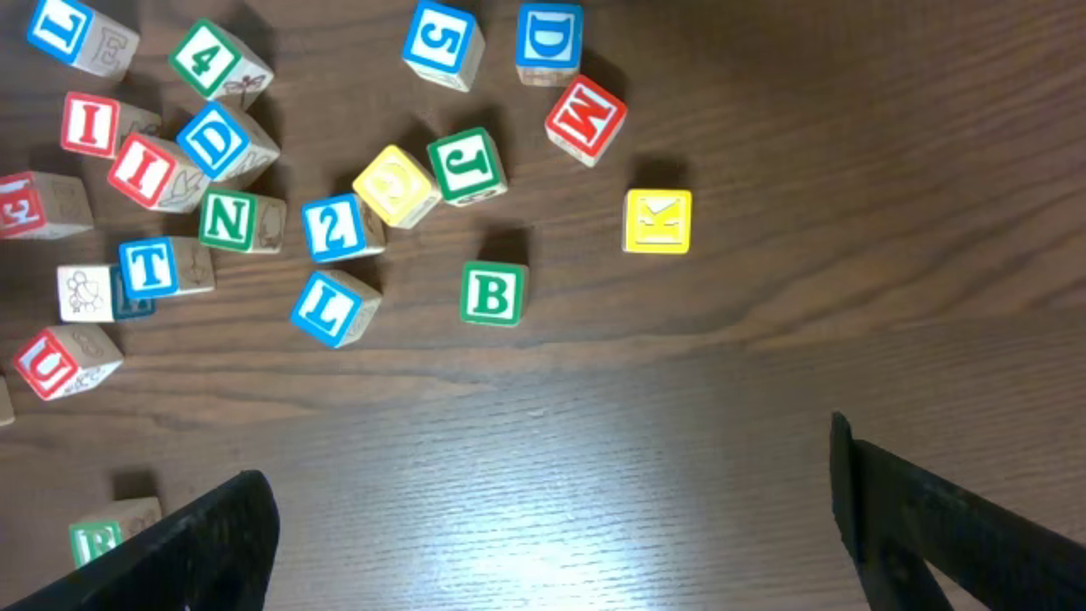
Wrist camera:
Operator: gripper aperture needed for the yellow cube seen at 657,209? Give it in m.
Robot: 0.031 metres
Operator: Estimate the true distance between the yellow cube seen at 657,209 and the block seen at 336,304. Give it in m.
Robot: 0.168 metres
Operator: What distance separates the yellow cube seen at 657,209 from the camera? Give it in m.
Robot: 0.266 metres
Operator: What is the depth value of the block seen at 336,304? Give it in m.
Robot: 0.282 metres
